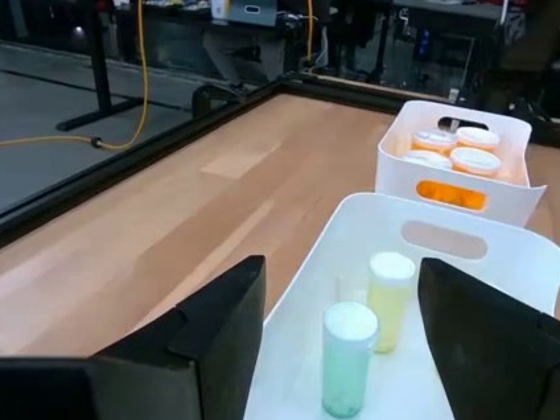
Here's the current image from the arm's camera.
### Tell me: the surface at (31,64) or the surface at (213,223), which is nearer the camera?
surface at (213,223)

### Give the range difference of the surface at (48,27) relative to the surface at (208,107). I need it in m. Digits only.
3.70

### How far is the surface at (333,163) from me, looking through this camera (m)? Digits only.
0.53

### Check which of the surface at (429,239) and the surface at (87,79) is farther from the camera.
surface at (87,79)

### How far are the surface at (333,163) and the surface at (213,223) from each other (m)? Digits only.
0.20

